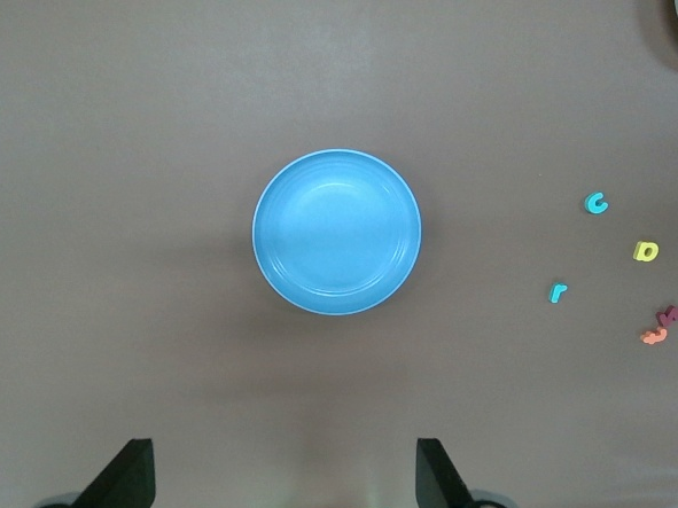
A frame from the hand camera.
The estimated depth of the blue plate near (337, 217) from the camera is 535 mm.
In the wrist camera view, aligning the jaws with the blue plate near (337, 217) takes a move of 38 mm right and 105 mm up.
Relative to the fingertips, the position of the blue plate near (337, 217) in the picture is higher.
